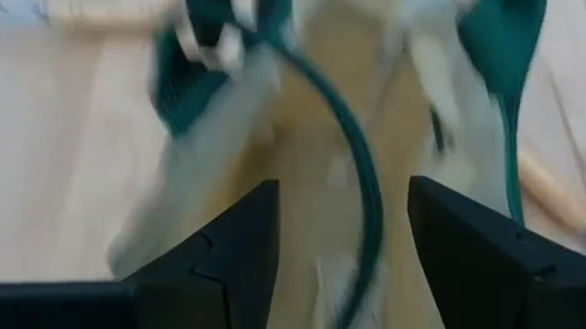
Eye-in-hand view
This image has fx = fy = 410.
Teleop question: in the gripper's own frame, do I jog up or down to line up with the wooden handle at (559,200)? down
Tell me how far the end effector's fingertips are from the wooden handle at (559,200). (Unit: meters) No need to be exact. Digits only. 0.19
